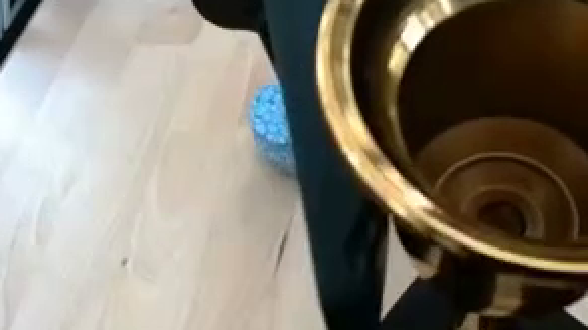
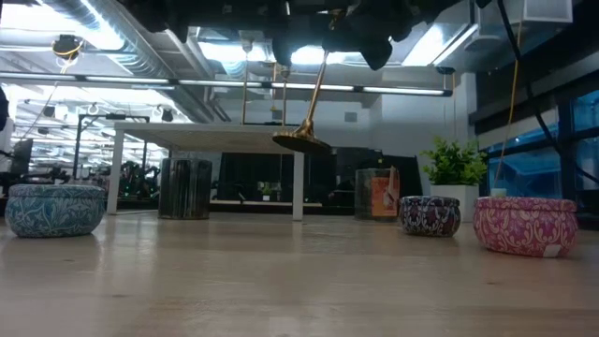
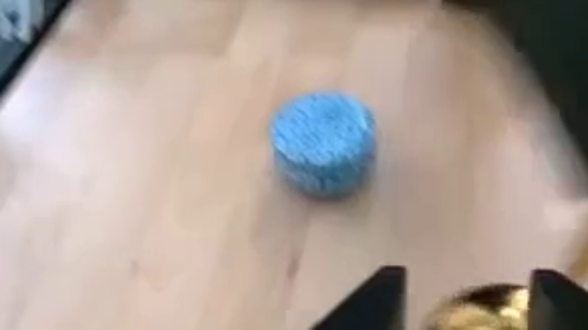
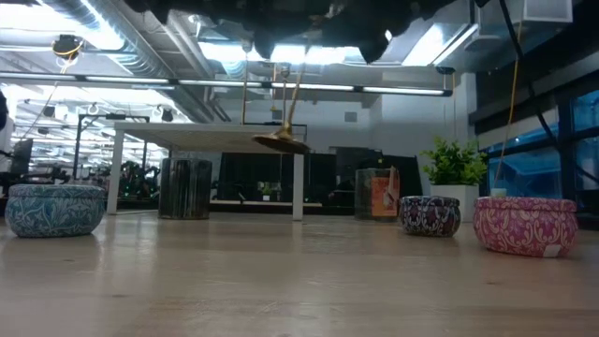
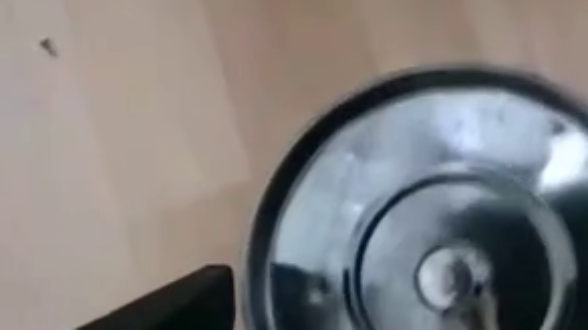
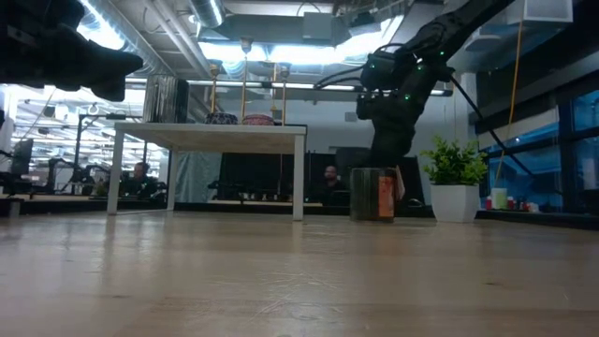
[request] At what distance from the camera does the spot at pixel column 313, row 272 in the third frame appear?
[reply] 367 millimeters.
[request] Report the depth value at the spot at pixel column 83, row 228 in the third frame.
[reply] 408 millimeters.
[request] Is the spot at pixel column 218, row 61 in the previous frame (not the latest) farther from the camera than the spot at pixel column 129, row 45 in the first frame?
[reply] No.
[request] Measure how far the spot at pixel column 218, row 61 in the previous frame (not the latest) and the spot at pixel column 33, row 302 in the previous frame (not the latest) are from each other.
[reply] 99 millimeters.
